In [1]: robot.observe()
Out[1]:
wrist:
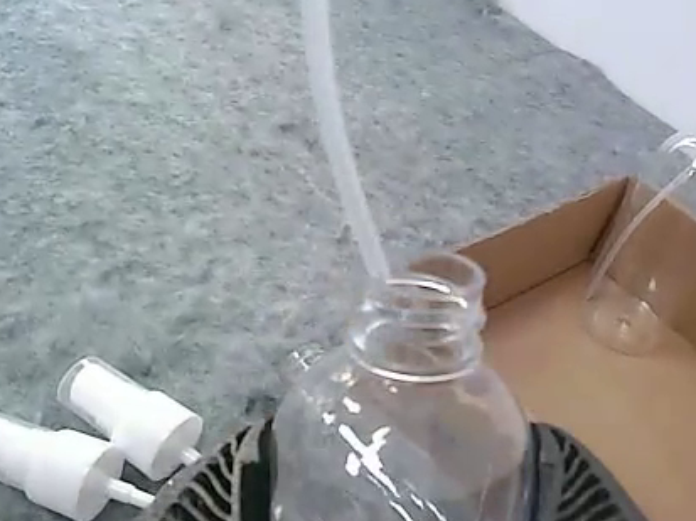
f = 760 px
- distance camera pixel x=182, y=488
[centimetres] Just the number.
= 10.9
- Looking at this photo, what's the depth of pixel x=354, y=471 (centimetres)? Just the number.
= 11.8
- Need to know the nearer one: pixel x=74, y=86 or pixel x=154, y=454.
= pixel x=154, y=454
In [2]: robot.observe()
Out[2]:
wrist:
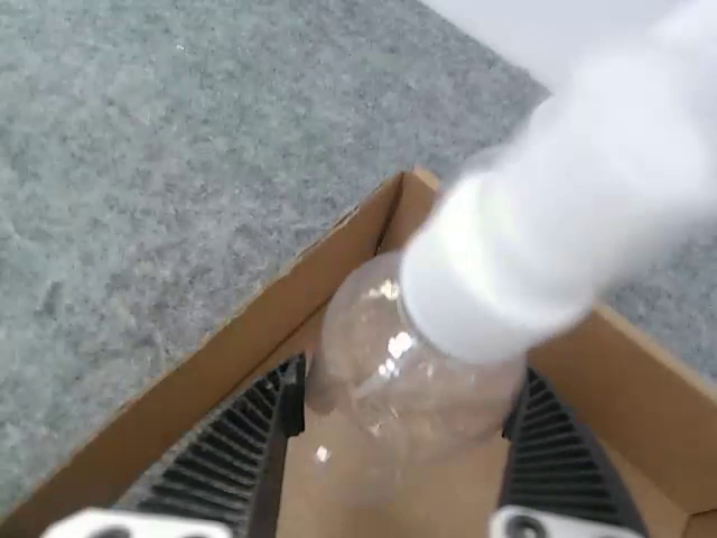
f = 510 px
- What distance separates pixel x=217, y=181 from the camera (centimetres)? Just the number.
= 28.0
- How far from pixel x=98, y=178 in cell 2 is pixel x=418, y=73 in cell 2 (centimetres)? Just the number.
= 21.4
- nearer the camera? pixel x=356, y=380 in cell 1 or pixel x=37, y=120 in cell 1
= pixel x=356, y=380 in cell 1
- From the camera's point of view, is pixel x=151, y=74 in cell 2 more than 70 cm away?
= no
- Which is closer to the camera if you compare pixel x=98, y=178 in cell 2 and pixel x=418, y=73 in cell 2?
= pixel x=98, y=178 in cell 2
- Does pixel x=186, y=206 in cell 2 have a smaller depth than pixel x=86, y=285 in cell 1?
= yes
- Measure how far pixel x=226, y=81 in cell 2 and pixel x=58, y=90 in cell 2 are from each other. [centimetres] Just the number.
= 9.2
